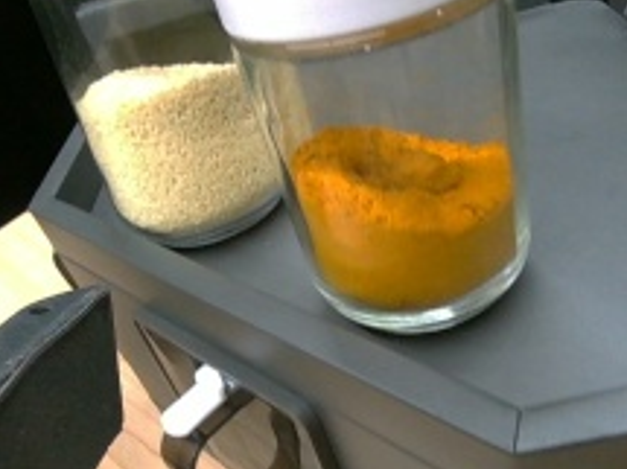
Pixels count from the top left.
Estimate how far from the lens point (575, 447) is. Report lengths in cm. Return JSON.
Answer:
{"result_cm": 10.5}
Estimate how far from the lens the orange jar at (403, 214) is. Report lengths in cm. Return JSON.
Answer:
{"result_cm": 13.9}
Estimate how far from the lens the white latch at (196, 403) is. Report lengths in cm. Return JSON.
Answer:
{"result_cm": 18.4}
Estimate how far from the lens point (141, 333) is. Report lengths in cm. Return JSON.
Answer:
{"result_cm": 22.5}
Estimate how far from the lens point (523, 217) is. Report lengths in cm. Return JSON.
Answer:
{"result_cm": 15.8}
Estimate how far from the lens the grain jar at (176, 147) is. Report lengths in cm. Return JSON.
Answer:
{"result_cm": 20.1}
